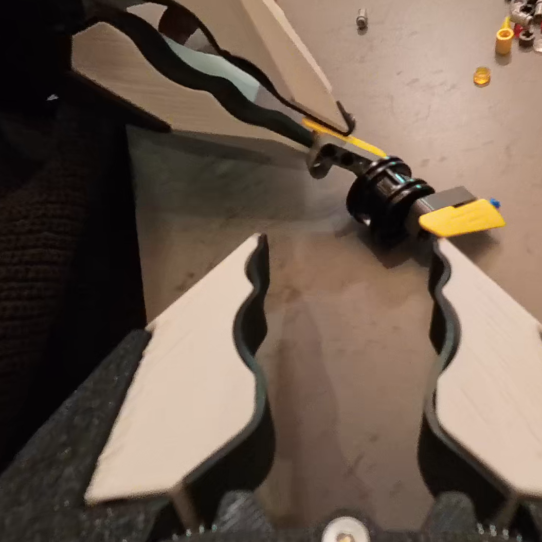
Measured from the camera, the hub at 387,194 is 14.8 cm away.
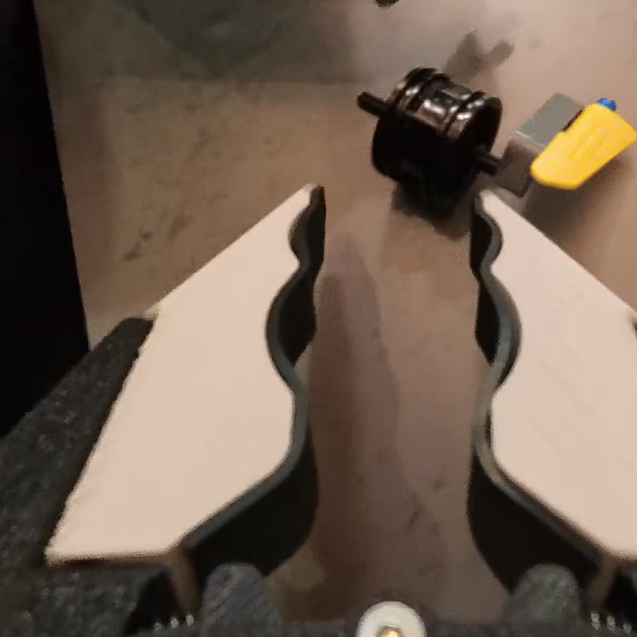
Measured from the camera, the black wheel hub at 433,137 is 13.2 cm away.
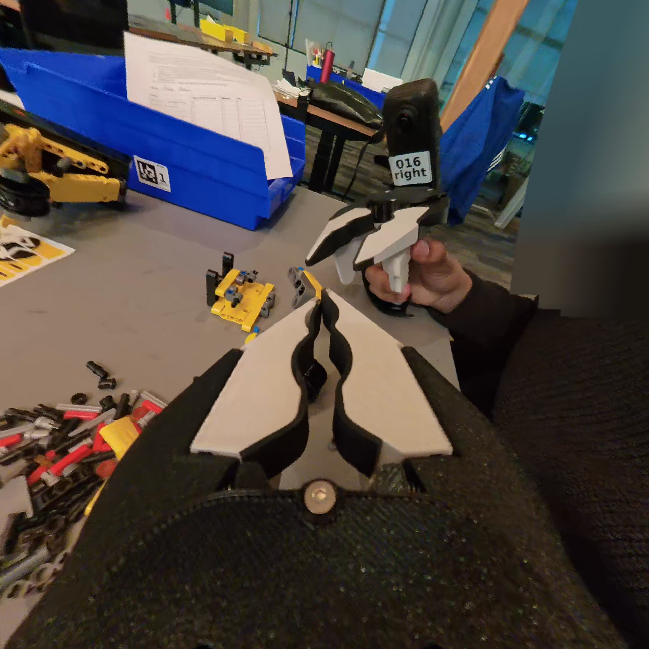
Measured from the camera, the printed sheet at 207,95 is 42.3 cm away.
